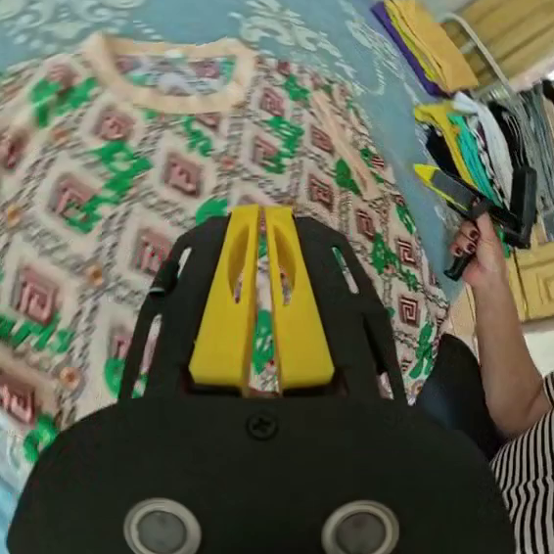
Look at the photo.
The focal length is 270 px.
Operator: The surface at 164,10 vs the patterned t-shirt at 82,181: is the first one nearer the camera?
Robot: no
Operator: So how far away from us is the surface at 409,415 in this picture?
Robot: I'd say 5.6 cm.
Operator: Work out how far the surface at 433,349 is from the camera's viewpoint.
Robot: The depth is 40.2 cm.
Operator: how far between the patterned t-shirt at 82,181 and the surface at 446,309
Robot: Roughly 55.0 cm in a straight line.
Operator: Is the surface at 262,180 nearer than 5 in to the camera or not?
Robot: no
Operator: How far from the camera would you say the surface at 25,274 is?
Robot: Close to 16.5 cm.
